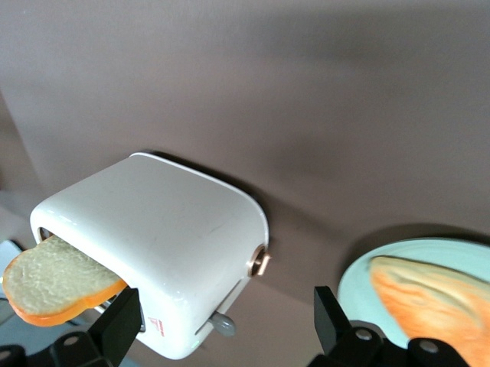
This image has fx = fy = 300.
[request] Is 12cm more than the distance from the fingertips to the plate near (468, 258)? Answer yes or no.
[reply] No
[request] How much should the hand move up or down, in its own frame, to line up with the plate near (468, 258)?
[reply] 2.4cm down
